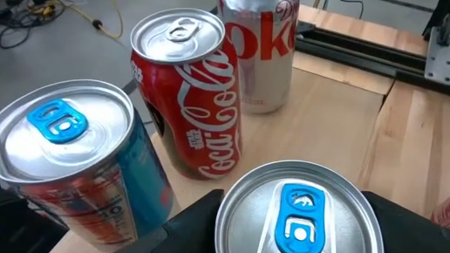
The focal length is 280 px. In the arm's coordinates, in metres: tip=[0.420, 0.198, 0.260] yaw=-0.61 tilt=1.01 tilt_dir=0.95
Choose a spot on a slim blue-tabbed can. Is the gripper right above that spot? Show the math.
Slim blue-tabbed can: at (300, 234)
Where the gripper would land: (292, 202)
Offset right in the image ≈ 0.000 m
Offset up in the image ≈ -0.019 m
Image right, in the arm's axes = (cos(yaw), sin(yaw)) = (cos(-0.61), sin(-0.61)) = (0.820, -0.573)
Image up, in the arm's axes = (-sin(yaw), cos(yaw)) = (0.573, 0.820)
Move = offset right × image right + offset up × image up = 0.000 × (0.820, -0.573) + (-0.019) × (0.573, 0.820) = (-0.011, -0.016) m
Target = tip + move = (0.420, 0.198) + (-0.011, -0.016) = (0.409, 0.182) m
Length of the move = √((-0.011)² + (-0.016)²) = 0.019 m
Lined up (within 0.02 m)? 0.019 < 0.02, so yes
